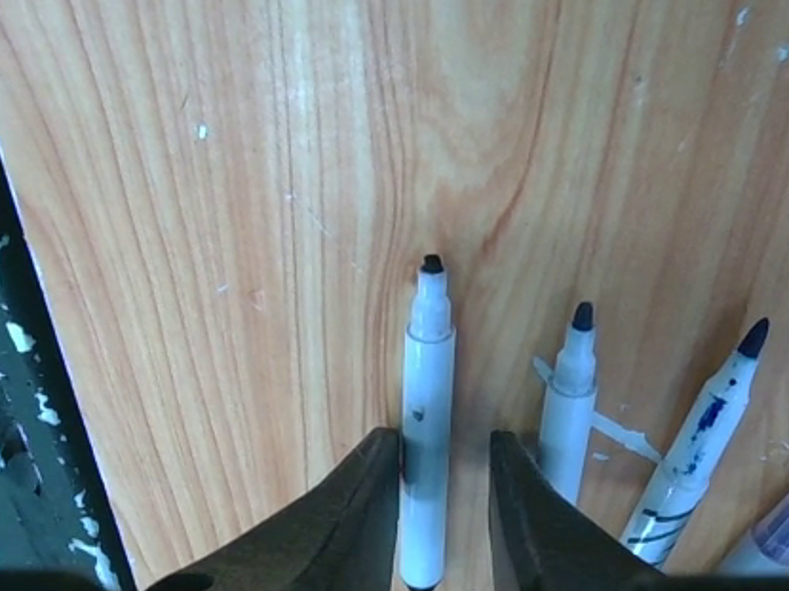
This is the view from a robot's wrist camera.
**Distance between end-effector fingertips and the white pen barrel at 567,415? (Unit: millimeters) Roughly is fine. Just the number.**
29

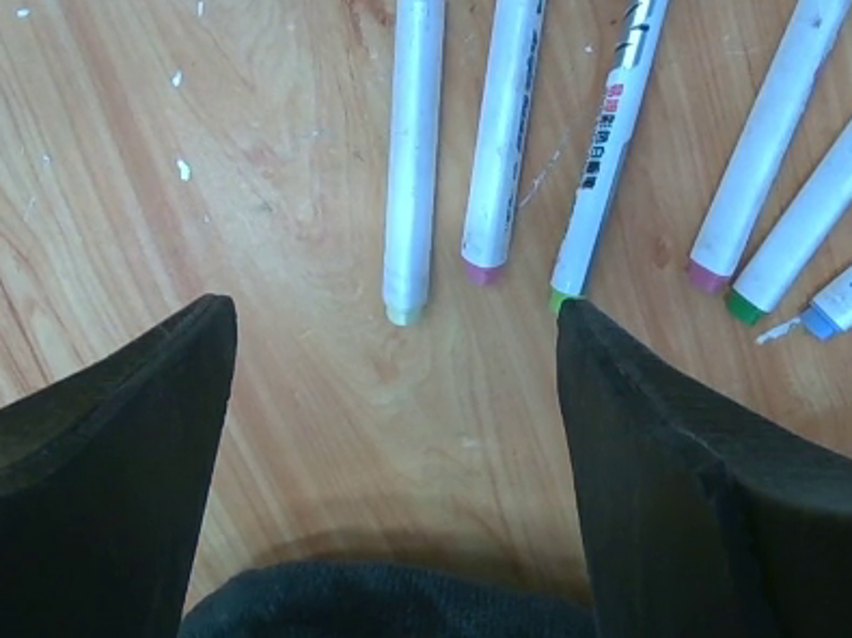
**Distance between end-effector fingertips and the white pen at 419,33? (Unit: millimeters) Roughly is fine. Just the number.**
98

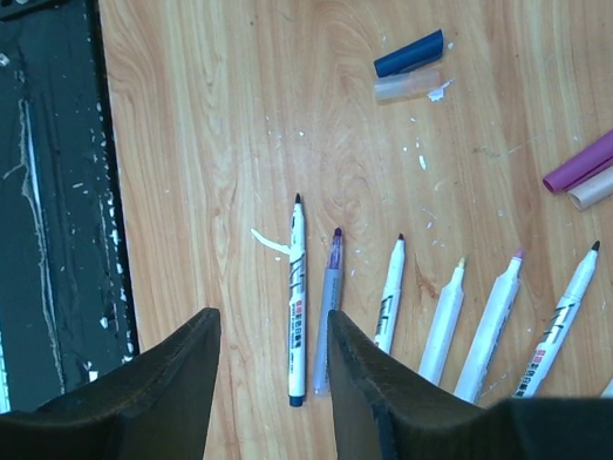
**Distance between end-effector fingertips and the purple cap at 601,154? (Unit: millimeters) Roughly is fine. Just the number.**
210

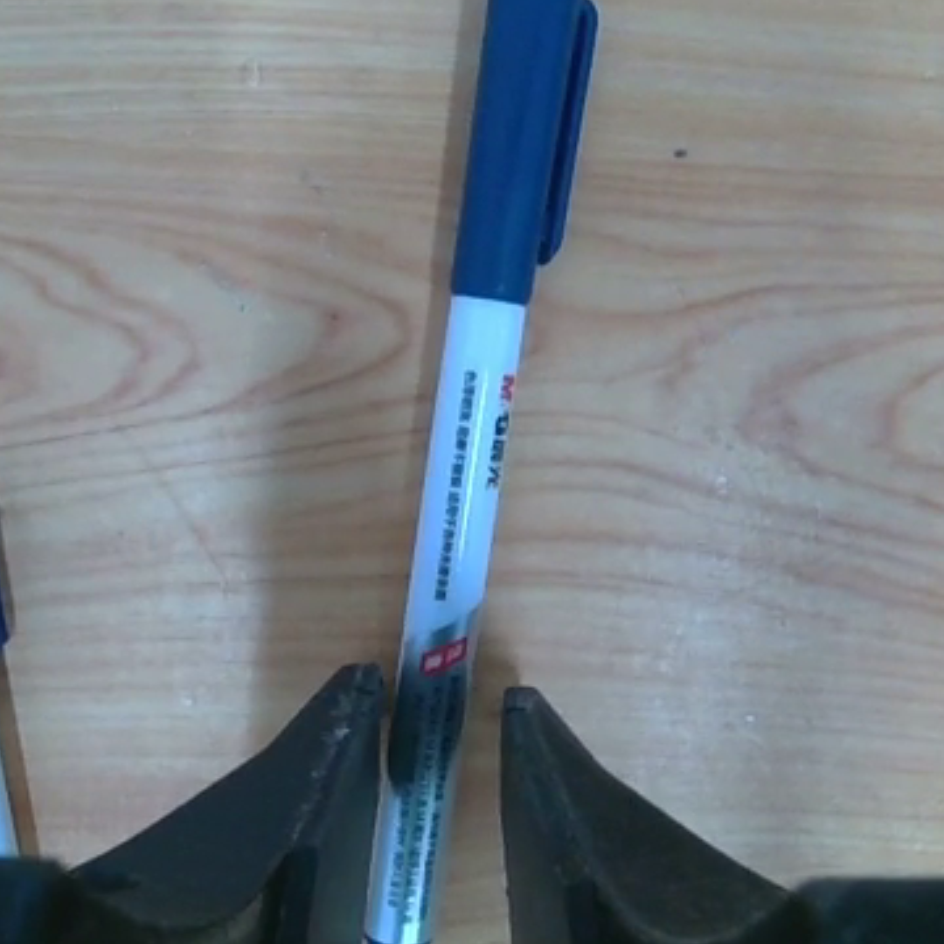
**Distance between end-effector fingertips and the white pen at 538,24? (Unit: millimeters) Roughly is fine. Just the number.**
90

